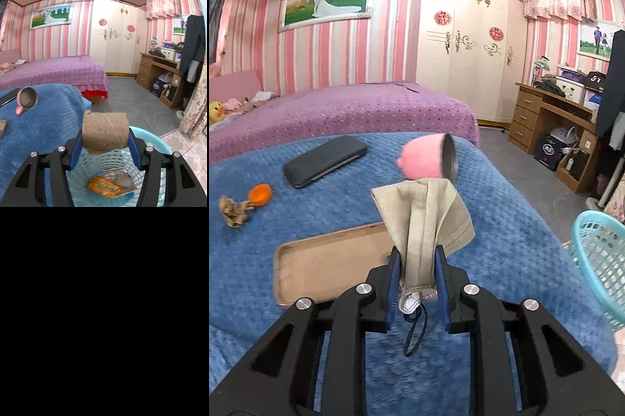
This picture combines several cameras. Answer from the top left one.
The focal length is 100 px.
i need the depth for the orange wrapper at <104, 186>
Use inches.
9.1 inches
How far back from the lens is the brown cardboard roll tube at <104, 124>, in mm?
111 millimeters
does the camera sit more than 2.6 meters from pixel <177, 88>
nope
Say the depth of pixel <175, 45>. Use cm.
125.3 centimeters
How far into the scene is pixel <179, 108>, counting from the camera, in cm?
129.1 centimeters
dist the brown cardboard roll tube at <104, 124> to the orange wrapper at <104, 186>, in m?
0.269 meters
